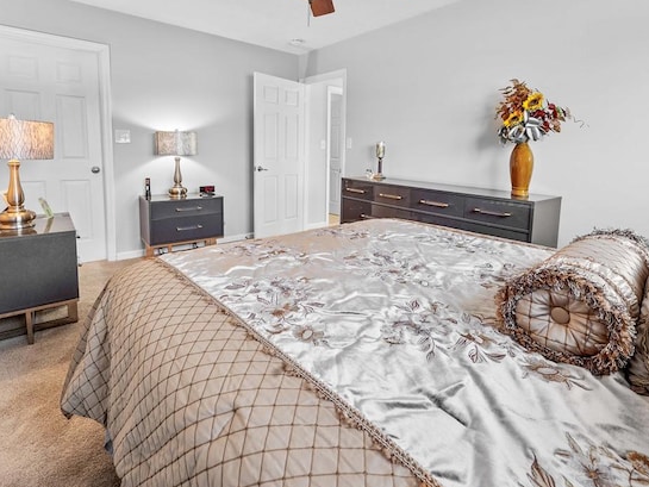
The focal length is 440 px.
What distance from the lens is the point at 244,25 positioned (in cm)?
451

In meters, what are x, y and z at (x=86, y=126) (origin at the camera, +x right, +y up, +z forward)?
(-2.22, 1.09, 4.20)

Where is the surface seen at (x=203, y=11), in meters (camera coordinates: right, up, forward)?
(-1.12, 2.16, 4.13)

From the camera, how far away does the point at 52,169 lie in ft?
13.4

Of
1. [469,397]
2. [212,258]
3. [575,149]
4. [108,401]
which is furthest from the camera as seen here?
[575,149]

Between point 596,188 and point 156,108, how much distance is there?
4.10 metres

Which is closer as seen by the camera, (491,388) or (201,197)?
(491,388)

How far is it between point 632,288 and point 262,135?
4.63m

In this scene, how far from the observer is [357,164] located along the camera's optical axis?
500 cm

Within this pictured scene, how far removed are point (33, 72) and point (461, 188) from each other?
3.81m

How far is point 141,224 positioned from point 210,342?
4015 millimetres

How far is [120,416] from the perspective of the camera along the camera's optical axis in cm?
117

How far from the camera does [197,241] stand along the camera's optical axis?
4.65 meters

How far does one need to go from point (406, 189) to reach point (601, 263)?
2.75 metres

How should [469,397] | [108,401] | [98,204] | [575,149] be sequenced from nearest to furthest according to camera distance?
[469,397] → [108,401] → [575,149] → [98,204]

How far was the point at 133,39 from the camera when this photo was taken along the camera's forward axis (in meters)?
4.35

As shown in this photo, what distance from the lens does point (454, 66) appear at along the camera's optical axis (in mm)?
3849

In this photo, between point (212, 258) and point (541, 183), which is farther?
point (541, 183)

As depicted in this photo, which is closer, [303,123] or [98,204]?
[98,204]

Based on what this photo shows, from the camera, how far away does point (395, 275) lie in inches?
61.4

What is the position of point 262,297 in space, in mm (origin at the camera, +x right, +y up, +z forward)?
(-185, -162, 1330)

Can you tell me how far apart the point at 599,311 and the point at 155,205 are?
4068 mm

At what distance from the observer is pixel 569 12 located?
10.1 ft
